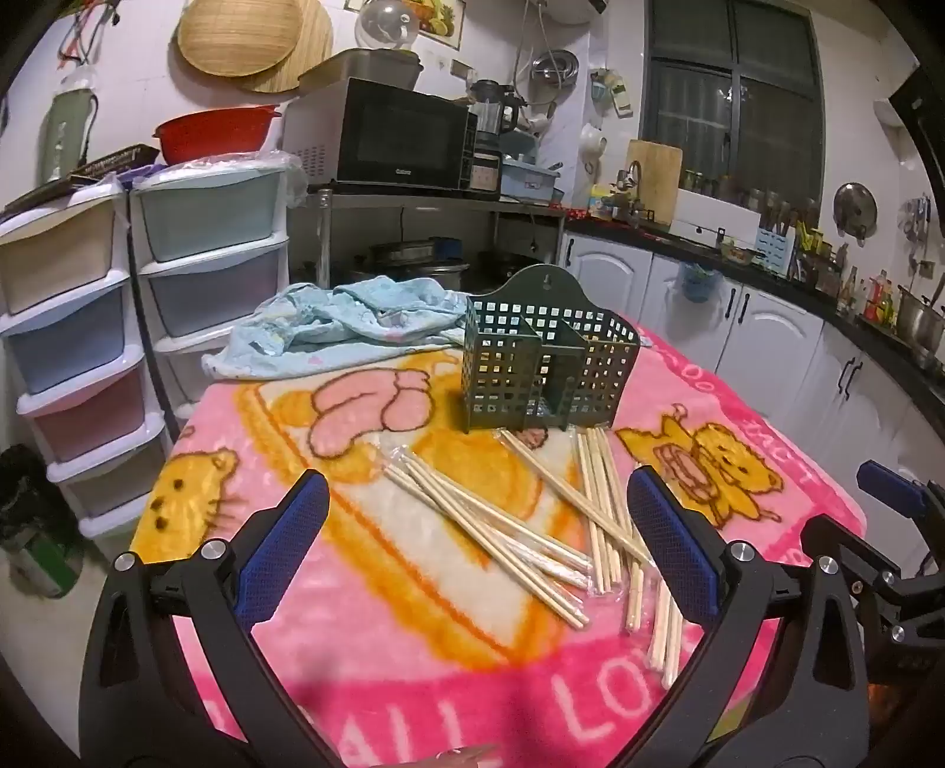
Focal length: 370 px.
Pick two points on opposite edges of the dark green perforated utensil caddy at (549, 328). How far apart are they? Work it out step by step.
Actual size ≈ 17.6 cm
Edge pixels: (548, 265), (552, 426)
Apparent size = √((552 - 548)² + (426 - 265)²) = 161 px
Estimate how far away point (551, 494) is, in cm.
30.5
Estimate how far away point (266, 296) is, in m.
0.708
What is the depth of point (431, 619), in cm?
19.1
